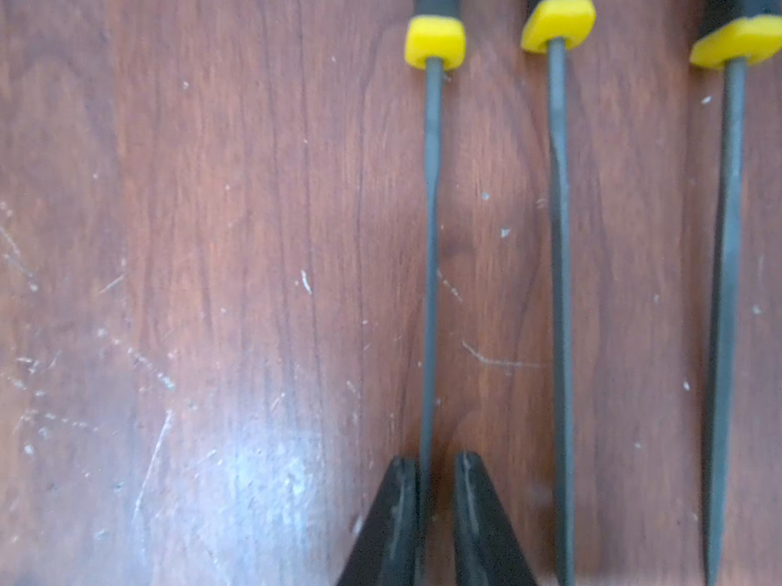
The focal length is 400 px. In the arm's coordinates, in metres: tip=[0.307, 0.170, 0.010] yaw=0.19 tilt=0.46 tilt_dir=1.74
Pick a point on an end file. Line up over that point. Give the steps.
End file: pixel (431, 247)
Where the gripper would land: (442, 481)
Error right in the image ≈ -0.002 m
Error up in the image ≈ 0.051 m
Image right, in the arm's axes = (cos(yaw), sin(yaw)) = (cos(0.19), sin(0.19)) = (0.982, 0.189)
Image up, in the arm's axes = (-sin(yaw), cos(yaw)) = (-0.189, 0.982)
Move = error right × image right + error up × image up = -0.002 × (0.982, 0.189) + 0.051 × (-0.189, 0.982) = (-0.012, 0.050) m
New position = tip + move = (0.307, 0.170) + (-0.012, 0.050) = (0.295, 0.220) m
Distance to move = √((-0.012)² + 0.050²) = 0.051 m
Lined up to begin with (within 0.02 m)? 0.051 ≥ 0.02, so no
